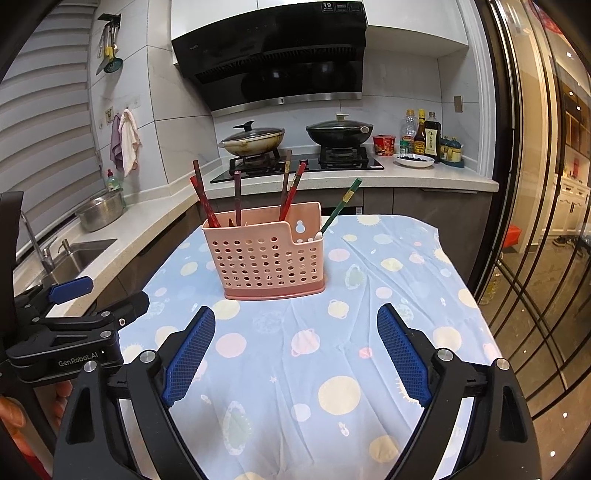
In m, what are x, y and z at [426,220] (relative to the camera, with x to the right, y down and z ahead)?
(0.545, -0.116, 0.849)

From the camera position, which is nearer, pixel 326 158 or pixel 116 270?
pixel 116 270

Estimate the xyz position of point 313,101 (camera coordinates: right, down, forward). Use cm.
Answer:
(9.6, -85.8, 113.7)

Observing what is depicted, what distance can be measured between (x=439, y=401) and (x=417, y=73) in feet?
5.168

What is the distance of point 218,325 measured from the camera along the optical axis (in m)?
0.351

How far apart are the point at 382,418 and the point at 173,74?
1.404 m

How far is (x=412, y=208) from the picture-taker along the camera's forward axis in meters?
0.830

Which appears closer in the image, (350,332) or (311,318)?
(350,332)

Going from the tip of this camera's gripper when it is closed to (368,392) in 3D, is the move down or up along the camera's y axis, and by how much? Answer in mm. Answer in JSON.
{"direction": "down", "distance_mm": 143}

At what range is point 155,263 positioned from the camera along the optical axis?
65.5 centimetres

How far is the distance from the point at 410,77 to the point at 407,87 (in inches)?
3.07

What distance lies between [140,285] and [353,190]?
65.5cm

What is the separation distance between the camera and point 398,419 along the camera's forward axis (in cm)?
19.3

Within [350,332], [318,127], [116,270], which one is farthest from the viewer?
[318,127]

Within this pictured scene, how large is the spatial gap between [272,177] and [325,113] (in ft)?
2.080

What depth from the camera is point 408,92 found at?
1021 millimetres

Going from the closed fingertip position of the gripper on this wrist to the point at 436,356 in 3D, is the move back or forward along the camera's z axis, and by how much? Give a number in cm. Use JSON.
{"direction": "back", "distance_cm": 6.5}

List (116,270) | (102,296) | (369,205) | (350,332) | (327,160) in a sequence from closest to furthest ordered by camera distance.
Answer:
(350,332), (102,296), (116,270), (369,205), (327,160)

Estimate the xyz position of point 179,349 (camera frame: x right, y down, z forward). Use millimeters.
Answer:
(-46, 40, 75)

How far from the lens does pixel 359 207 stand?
0.861 metres

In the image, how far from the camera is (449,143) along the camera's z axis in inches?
35.44

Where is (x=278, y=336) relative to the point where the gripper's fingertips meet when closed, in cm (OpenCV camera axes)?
(-2.9, 9.6, 19.7)

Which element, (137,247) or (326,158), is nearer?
(137,247)

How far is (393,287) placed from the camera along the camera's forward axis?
38.6cm

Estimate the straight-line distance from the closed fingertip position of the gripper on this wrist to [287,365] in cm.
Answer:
19.7

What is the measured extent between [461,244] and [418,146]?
56.1cm

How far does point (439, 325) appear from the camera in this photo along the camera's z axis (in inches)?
11.73
